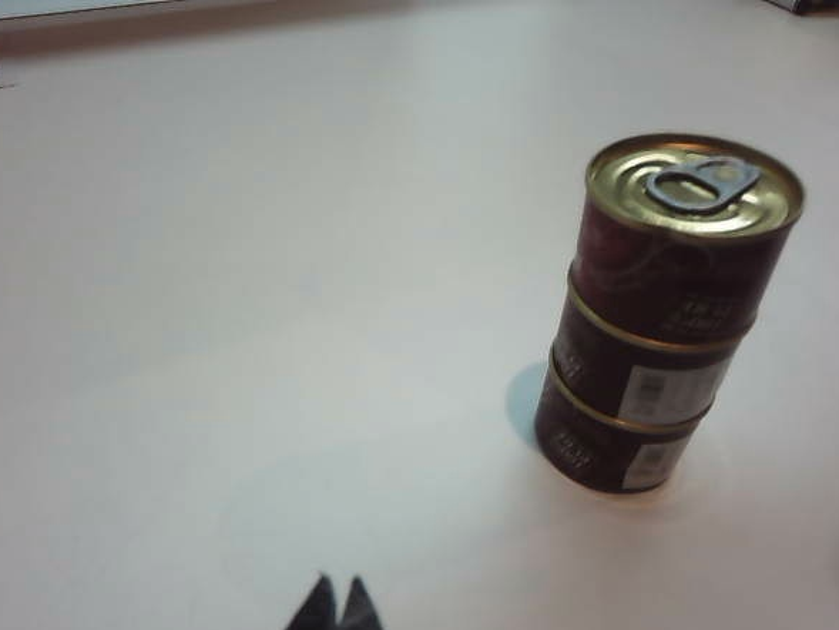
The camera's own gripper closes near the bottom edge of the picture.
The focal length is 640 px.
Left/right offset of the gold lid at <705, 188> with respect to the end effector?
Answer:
Around 3.5 in to the right.
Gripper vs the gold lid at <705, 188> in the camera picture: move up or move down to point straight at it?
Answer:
Looks like up.
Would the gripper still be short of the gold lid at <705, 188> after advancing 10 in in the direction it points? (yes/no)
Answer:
No
